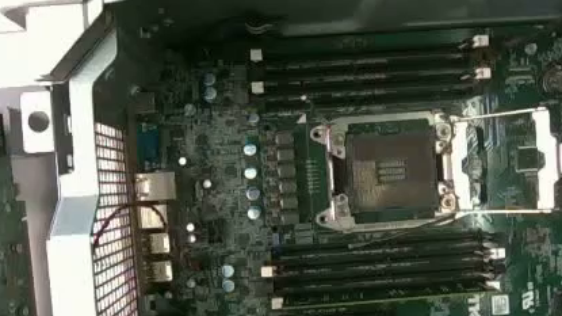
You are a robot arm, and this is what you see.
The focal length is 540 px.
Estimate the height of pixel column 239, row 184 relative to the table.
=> Its height is 0.6 inches.
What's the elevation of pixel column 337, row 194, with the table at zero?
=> Its height is 0.7 inches.
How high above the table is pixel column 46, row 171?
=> It's 0.0 inches up.
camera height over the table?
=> It's 14.5 inches up.
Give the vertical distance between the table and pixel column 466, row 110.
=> Its height is 0.6 inches.
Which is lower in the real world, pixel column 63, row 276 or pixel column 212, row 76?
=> Pixel column 212, row 76 is lower.
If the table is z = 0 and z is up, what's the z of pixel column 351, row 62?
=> It's 0.7 inches up.
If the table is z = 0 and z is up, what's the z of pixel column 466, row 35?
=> It's 0.7 inches up.
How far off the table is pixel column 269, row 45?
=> It's 0.7 inches up.
